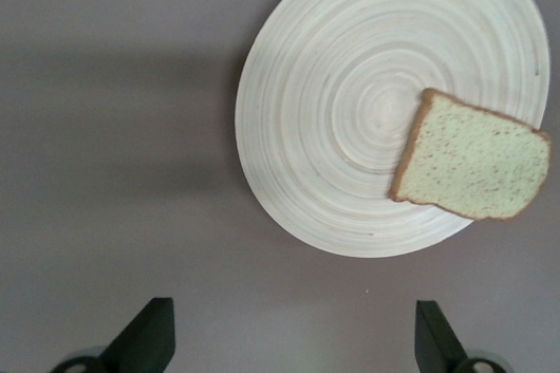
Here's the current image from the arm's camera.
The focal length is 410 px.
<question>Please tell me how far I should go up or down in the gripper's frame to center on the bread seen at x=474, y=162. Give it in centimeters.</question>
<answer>Up by 3.3 centimeters</answer>
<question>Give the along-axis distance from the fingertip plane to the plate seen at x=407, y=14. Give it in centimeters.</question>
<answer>20.6 centimeters</answer>
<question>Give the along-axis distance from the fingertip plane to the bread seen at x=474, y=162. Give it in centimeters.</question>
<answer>23.9 centimeters</answer>
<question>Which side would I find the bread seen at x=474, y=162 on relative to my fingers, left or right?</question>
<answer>Right</answer>
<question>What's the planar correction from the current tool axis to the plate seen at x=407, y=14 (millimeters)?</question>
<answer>Right by 84 millimeters, up by 166 millimeters</answer>
